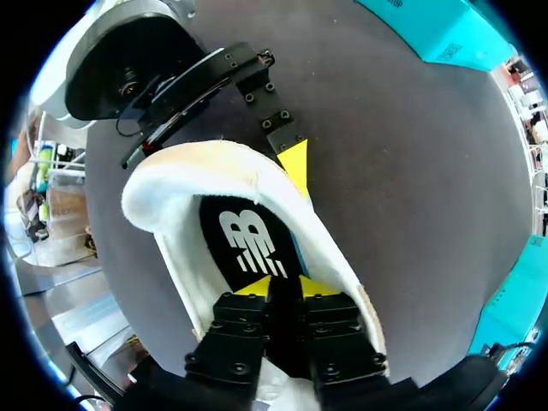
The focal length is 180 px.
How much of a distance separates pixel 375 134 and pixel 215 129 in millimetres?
157

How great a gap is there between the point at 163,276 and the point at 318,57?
31.7 cm

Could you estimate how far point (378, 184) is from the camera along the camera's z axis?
0.482 feet

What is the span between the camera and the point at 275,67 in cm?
14.9

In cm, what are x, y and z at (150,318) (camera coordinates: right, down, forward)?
(-22.1, 17.6, 19.0)

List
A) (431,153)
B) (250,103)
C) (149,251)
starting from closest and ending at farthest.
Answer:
(250,103), (431,153), (149,251)

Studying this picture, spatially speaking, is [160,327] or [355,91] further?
[160,327]

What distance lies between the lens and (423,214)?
0.143m

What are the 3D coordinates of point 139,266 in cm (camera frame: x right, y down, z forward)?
(-20.8, 7.9, 18.4)

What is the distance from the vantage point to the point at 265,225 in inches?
4.27

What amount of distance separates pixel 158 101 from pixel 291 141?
8.8cm

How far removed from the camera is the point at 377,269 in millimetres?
151

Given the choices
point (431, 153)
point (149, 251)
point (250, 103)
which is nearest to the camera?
point (250, 103)

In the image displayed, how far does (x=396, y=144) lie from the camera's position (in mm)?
142

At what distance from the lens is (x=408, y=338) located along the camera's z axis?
149mm

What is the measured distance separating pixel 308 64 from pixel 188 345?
1.305ft

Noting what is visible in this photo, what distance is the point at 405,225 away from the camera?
14.6cm

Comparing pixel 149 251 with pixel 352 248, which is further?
pixel 149 251

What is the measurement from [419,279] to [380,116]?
176mm

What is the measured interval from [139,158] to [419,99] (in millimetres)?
276

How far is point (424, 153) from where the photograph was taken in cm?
13.8

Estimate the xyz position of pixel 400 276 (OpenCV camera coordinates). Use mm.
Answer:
(116, 67, 148)

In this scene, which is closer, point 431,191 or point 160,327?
point 431,191
